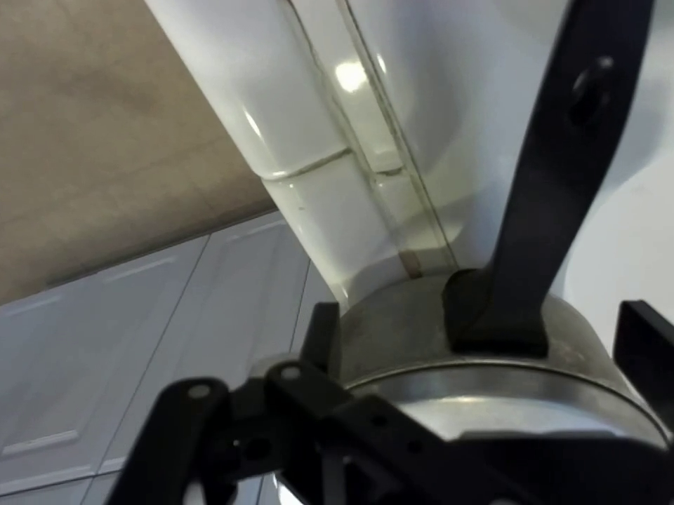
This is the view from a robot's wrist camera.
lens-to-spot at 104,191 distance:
1.40 metres.
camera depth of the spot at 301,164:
0.19 metres.
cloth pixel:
Can't see any cloth.
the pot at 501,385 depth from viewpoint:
0.16 metres.
